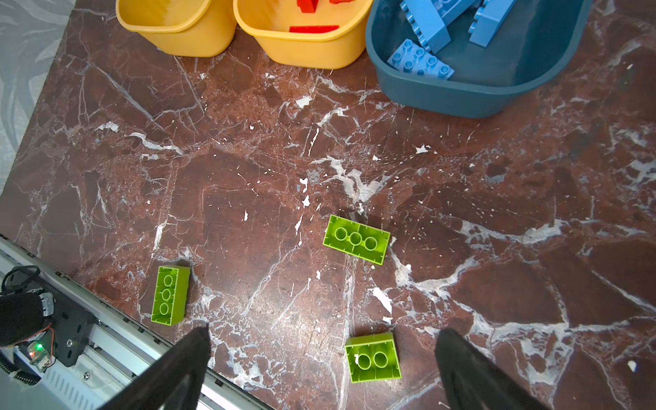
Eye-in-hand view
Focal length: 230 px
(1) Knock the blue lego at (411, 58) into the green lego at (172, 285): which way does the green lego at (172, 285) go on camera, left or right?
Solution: left
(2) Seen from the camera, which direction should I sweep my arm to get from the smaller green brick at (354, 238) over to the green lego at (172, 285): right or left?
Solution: left
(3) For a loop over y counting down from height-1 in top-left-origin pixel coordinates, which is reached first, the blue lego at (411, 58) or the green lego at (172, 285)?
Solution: the green lego
